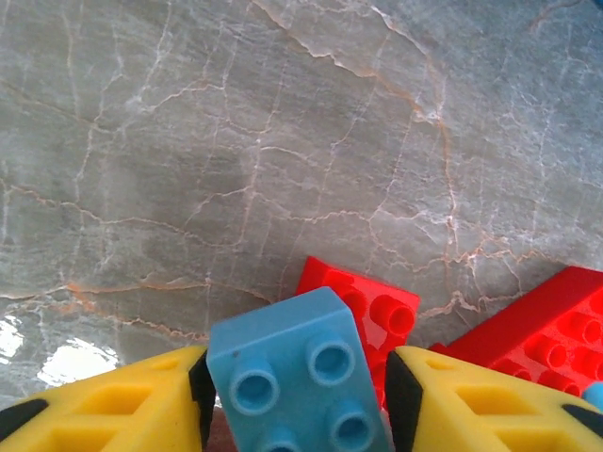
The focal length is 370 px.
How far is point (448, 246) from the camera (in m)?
0.133
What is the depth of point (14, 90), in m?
0.094
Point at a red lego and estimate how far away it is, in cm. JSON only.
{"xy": [543, 339], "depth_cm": 12.3}
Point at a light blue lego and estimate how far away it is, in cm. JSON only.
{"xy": [287, 364], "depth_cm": 7.6}
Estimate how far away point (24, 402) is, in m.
0.063
